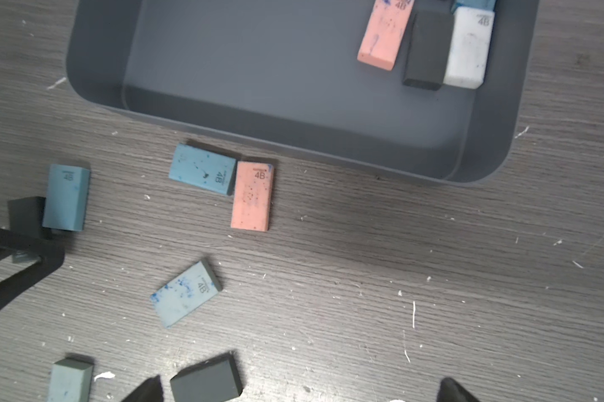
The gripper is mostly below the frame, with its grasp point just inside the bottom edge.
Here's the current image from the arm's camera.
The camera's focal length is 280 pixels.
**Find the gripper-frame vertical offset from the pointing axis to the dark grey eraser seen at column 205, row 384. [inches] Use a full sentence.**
In gripper coordinates, the vertical correction needed to align with the dark grey eraser seen at column 205, row 384 is 3.3 in down.

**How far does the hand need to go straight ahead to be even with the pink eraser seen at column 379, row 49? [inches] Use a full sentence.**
In the pointing direction, the distance still to close between the jaws and the pink eraser seen at column 379, row 49 is 6.1 in.

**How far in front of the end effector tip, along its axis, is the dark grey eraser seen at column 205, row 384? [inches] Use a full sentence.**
The approach depth from the fingertips to the dark grey eraser seen at column 205, row 384 is about 2.5 in.

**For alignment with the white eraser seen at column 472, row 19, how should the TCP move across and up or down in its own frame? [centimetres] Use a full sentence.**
The sideways and vertical offset from the gripper's axis to the white eraser seen at column 472, row 19 is 10.7 cm right and 12.0 cm up.

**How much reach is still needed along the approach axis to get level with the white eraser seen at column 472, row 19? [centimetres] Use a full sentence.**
The approach depth from the fingertips to the white eraser seen at column 472, row 19 is about 16.2 cm.

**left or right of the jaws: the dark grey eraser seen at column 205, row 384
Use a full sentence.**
To line up with the dark grey eraser seen at column 205, row 384, the gripper must shift left.

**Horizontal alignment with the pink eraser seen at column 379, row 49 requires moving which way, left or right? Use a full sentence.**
To center on the pink eraser seen at column 379, row 49, the arm must translate right.

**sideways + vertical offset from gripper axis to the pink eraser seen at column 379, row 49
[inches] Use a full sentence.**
The alignment correction needed for the pink eraser seen at column 379, row 49 in the gripper's own frame is 1.8 in right and 4.1 in up.

